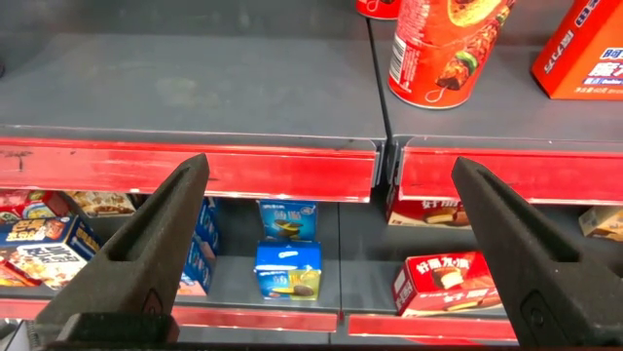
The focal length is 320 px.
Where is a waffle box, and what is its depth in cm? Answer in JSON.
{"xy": [444, 284], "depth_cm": 46.2}
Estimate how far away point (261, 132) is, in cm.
22.8
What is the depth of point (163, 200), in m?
0.095
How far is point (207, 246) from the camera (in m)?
0.543
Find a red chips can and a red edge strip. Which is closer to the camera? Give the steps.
Red chips can: at (449, 28), depth ≈ 19.8 cm
Red edge strip: at (552, 176), depth ≈ 22.2 cm
Compare the depths: 19.8 < 22.2
Closer to the camera: red chips can
